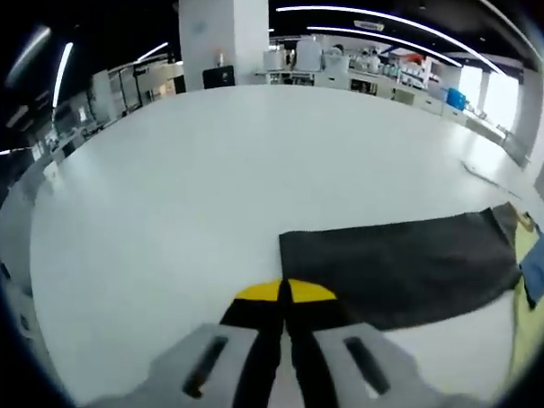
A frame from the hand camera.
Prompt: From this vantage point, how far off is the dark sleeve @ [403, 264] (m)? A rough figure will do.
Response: 0.13

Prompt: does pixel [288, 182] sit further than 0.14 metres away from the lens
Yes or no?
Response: Yes.

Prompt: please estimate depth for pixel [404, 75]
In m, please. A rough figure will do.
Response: 3.17

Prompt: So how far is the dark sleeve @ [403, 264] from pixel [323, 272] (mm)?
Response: 71

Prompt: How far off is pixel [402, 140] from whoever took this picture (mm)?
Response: 320

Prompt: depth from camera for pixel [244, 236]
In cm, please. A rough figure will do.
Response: 17

